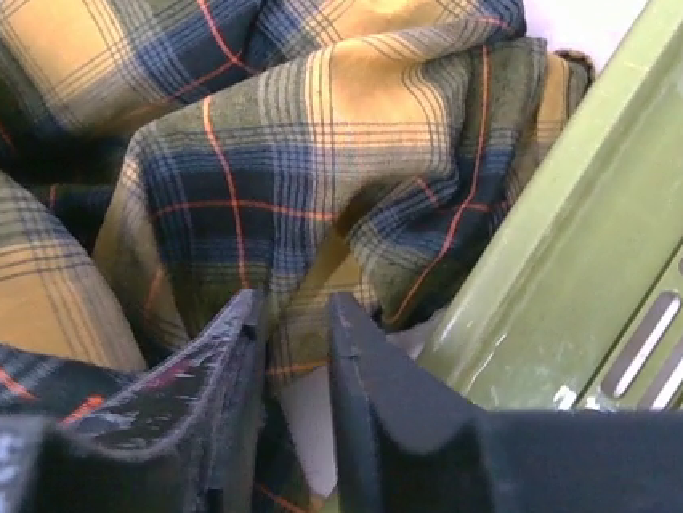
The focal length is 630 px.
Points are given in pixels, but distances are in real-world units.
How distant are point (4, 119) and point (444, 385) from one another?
25.7cm

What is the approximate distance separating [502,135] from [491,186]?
20mm

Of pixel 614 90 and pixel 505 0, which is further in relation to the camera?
pixel 505 0

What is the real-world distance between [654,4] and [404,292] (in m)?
0.138

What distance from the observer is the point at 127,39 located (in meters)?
0.252

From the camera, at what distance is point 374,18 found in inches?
9.58

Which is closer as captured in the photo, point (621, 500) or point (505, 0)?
point (621, 500)

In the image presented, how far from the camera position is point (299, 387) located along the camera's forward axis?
0.295 m

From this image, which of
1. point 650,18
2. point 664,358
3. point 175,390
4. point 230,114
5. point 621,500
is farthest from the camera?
point 664,358

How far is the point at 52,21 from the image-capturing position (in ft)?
0.822

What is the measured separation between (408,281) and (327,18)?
0.110 metres

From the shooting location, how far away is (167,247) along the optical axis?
0.817 ft

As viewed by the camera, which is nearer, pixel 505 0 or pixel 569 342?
pixel 505 0

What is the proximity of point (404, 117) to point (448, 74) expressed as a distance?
0.025 m

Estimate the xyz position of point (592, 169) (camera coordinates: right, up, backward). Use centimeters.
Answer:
(5.7, 2.0, -14.3)

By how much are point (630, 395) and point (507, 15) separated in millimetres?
161

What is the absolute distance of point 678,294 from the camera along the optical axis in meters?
0.266

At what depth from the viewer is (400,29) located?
9.49 inches

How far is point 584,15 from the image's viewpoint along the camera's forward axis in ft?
1.006

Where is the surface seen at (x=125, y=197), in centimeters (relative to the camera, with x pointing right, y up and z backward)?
(-8.4, 2.3, -24.0)

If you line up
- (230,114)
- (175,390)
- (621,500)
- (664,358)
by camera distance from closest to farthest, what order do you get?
(621,500) < (175,390) < (230,114) < (664,358)

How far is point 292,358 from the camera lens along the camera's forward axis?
0.271m

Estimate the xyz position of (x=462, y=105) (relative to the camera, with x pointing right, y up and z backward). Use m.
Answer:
(0.044, 0.056, -0.231)
